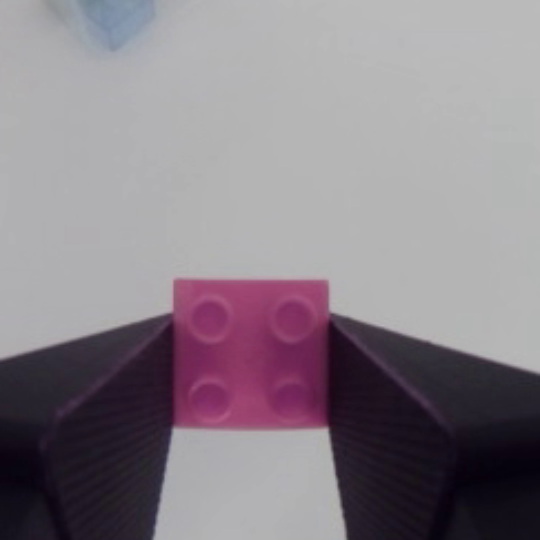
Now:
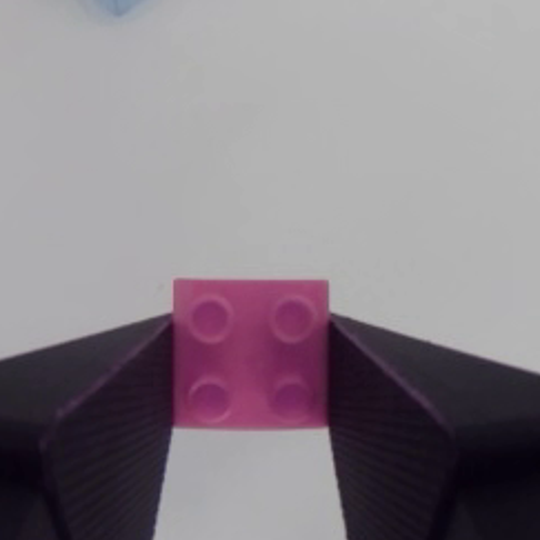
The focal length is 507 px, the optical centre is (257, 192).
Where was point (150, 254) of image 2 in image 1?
[145, 292]
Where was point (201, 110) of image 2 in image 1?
[194, 147]
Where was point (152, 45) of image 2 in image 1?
[146, 80]
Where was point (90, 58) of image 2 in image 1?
[84, 92]
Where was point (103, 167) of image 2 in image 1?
[98, 205]
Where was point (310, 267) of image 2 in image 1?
hidden
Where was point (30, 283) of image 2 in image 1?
[28, 318]
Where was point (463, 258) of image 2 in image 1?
[448, 295]
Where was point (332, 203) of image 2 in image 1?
[322, 242]
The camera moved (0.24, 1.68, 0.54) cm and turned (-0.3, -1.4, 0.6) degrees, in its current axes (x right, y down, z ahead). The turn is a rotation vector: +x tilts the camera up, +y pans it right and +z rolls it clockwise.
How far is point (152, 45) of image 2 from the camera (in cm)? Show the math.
Same point in image 1: (146, 80)
Lens distortion: too large to triangulate
Depth ≈ 24.9 cm
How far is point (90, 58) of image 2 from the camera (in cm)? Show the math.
Same point in image 1: (84, 92)
Lens distortion: too large to triangulate
Depth ≈ 24.4 cm
